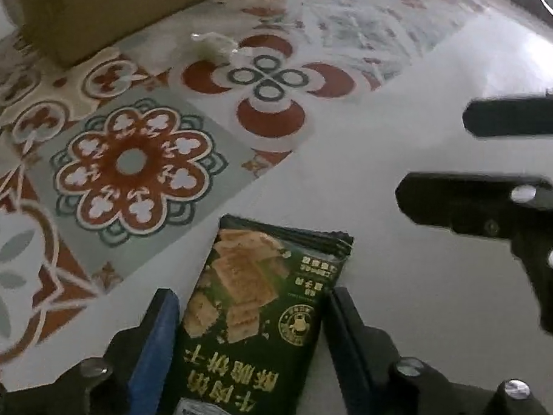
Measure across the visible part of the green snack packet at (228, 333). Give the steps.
True size: about 4.3 cm
Edges: (182, 319), (310, 359)
Size in the image = sqrt((310 - 182)^2 + (359 - 319)^2) = 134 px
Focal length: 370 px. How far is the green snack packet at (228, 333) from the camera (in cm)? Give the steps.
Distance from the camera = focal length * true size / size in the image = 370 * 4.3 / 134 = 11.9 cm
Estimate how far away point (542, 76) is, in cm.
22.2
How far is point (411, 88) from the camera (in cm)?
20.1
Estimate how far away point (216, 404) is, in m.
0.103
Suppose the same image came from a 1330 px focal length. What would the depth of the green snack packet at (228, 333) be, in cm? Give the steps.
Distance from the camera = focal length * true size / size in the image = 1330 * 4.3 / 134 = 42.7 cm
